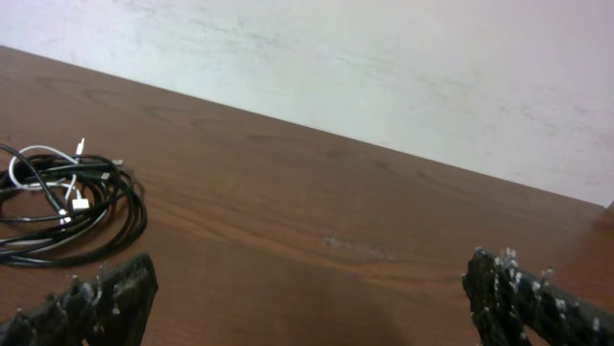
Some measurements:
Q1. What's the distance from my viewpoint to point column 323, row 192? Give it in mm. Roughly is fine.
A1. 442mm.

Q2. What's the distance from my viewpoint to point column 33, row 317? Give it in mm. Roughly is fine.
A2. 60mm.

Q3. What's the distance from my viewpoint to point column 133, row 100? Give it in mm. Roughly is fine.
A3. 562mm.

